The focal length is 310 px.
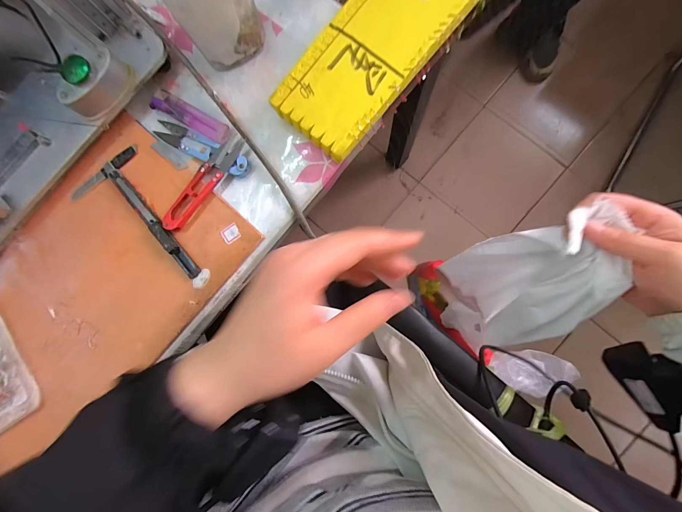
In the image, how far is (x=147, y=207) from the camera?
28.7 centimetres

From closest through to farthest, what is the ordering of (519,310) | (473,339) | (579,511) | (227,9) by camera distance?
1. (579,511)
2. (227,9)
3. (519,310)
4. (473,339)

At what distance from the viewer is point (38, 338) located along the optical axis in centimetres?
29.3

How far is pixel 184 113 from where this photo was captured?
287 mm

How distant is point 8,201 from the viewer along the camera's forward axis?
282 mm

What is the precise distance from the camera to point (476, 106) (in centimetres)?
93.6

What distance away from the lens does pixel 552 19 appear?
31.57 inches

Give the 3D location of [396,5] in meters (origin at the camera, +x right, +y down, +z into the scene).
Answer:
(0.046, -0.207, 0.255)

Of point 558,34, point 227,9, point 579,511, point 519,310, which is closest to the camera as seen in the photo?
point 579,511

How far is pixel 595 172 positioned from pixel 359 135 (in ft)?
3.175

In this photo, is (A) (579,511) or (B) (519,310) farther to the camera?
(B) (519,310)

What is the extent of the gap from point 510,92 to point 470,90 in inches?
4.67

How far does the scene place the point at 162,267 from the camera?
281 millimetres

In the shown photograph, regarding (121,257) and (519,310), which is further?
(519,310)

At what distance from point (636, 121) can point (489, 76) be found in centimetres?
42.6

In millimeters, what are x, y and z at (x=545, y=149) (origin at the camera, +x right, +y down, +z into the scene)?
(609, -317, 917)

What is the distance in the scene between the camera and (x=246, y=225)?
0.278 metres

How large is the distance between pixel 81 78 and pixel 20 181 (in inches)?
4.86

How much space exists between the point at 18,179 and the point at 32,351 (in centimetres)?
16.3

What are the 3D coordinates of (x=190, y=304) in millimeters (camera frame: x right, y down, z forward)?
(-136, 44, 277)

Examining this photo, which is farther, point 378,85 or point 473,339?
point 473,339

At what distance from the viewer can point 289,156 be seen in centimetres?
28.2

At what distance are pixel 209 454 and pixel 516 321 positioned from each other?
12.65 inches
